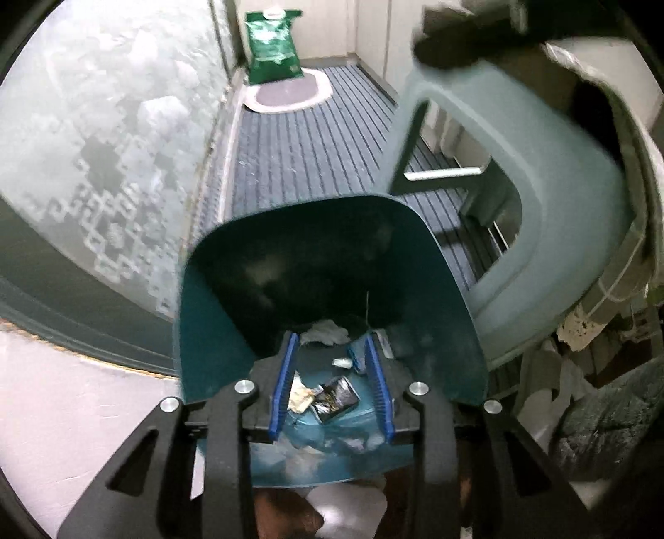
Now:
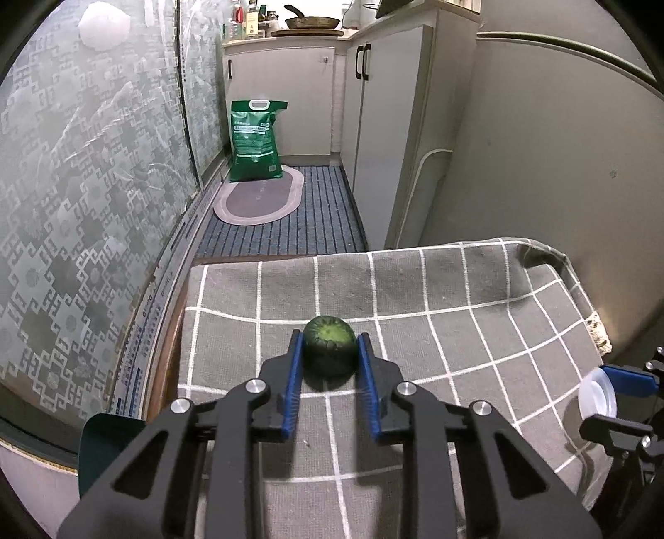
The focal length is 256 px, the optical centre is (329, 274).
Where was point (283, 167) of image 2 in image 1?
[302, 68]
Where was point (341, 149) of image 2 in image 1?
[357, 49]
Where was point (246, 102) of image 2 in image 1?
[259, 13]
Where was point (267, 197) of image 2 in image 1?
[296, 90]
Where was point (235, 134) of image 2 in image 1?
[253, 41]
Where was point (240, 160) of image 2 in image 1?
[260, 63]
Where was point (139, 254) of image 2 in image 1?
[197, 124]
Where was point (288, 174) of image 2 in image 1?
[308, 74]
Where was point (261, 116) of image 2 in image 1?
[277, 24]
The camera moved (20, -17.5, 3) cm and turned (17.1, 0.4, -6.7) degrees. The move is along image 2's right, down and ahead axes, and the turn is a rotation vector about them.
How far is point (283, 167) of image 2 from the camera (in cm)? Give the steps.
In image 1: (302, 68)
Lens distortion: too large to triangulate
Depth by eye ≈ 127.1 cm
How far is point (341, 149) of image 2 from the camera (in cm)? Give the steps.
In image 1: (357, 49)
Lens distortion: too large to triangulate
Depth by eye ≈ 118.7 cm
